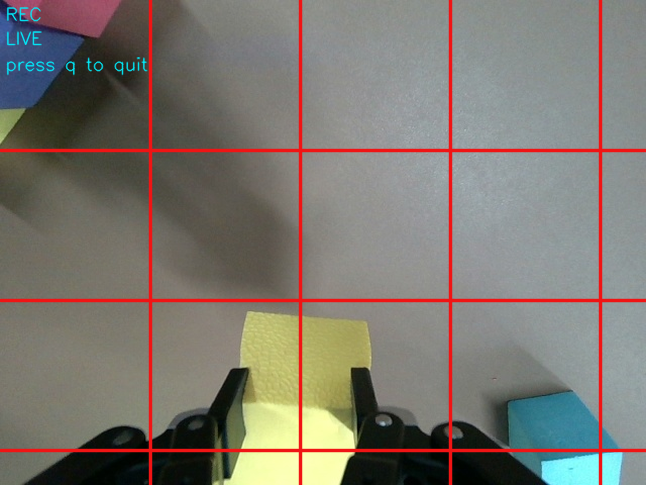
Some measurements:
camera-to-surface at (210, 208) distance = 0.278 metres
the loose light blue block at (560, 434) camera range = 0.306 metres
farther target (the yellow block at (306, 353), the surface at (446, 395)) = the surface at (446, 395)
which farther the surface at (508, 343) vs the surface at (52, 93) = the surface at (508, 343)
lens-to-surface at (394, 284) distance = 0.300 metres
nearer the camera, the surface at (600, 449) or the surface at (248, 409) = the surface at (248, 409)
